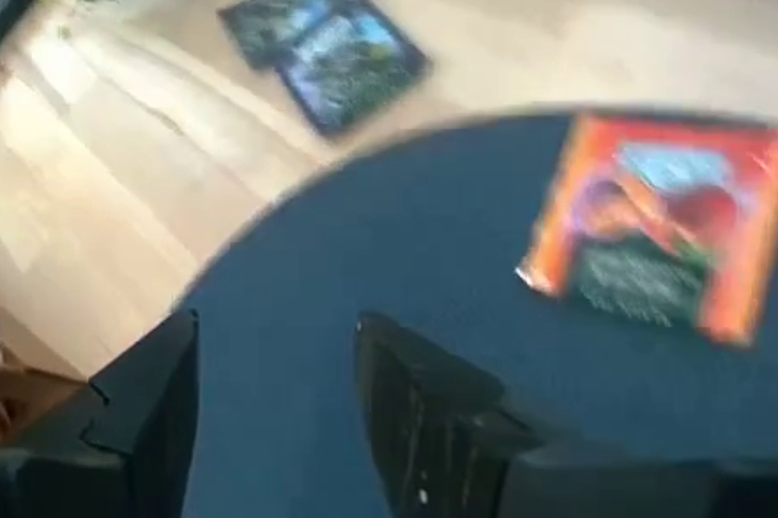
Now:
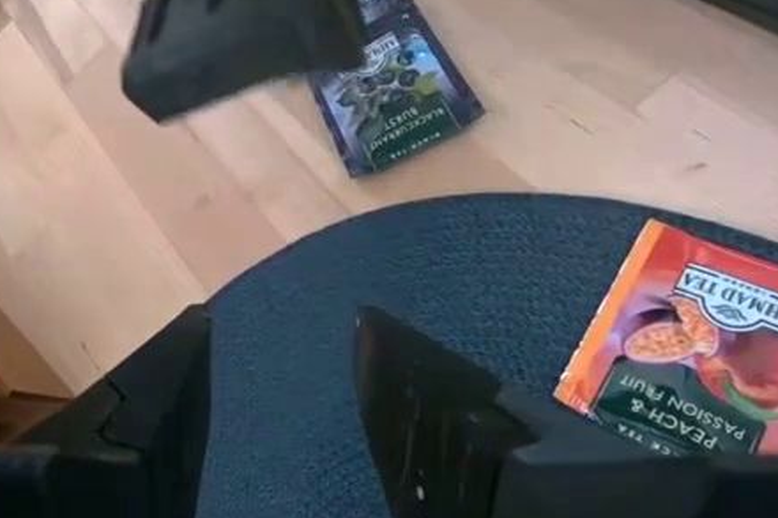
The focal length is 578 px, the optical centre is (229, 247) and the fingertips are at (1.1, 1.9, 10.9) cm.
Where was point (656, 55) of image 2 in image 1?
out of view
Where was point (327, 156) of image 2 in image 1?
[298, 124]
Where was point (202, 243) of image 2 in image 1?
[194, 220]
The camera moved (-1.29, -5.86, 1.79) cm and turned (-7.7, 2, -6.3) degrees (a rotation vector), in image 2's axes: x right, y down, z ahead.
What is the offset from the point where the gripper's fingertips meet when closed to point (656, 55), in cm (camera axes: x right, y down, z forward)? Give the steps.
Same point in image 1: out of view, so can't triangulate
Depth ≈ 23.4 cm
Right of the camera ≈ 17.5 cm
Down from the camera ≈ -7.9 cm
From the fingertips = (right, down, depth) − fingertips = (17.5, -7.9, 23.4) − (1.1, 1.9, 10.9) = (16.4, -9.8, 12.5) cm
Would closing now pinch that exact spot? no
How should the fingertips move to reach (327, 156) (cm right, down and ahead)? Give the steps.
Same point in image 1: (298, 124)
Lens distortion: small
Corrected for the turn = (298, 124) rotated by (7.7, -2, 6.3) degrees = (298, 48)
Parallax in y = 48 − 156 = -108 px
Pixels from centre = 48 − 247 = -199 px
Depth = (focal length × move down − pixels from centre × move ahead) / parallax = (578 × (-5.86) − (-199) × 1.79) / (-108) = (-3387.08 − (-356.21)) / (-108) = -3030.87 / (-108) = 28.1 cm
Right of the camera = (x − centre x) × depth / focal length = (327 − 229) × 28.1 / 578 = 4.8 cm
Down from the camera = (y − centre y) × depth / focal length = (156 − 247) × 28.1 / 578 = -4.4 cm
From the fingertips = (right, down, depth) − fingertips = (4.8, -4.4, 28.1) − (1.1, 1.9, 10.9) = (3.7, -6.3, 17.2) cm
Would closing now pinch that exact spot? no
